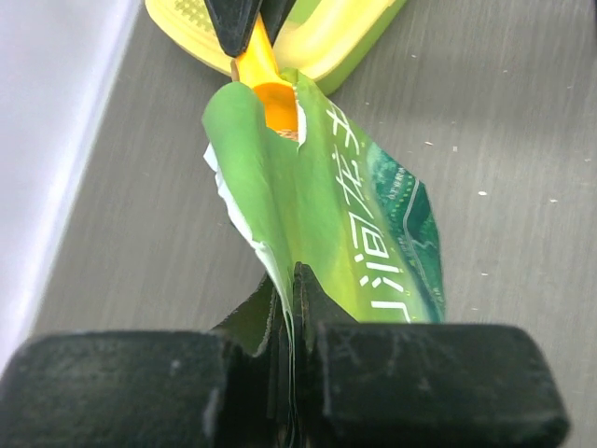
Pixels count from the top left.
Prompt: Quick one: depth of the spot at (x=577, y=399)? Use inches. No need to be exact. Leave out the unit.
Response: 12

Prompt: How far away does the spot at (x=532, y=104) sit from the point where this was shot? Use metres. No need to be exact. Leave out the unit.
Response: 0.37

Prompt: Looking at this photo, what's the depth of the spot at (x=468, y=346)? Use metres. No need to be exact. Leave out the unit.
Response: 0.03

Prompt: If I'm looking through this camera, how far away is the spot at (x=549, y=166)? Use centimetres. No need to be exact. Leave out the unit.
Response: 35

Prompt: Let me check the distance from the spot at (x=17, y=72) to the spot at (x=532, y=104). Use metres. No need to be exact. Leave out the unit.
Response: 0.59

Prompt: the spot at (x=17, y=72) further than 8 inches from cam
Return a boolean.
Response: True

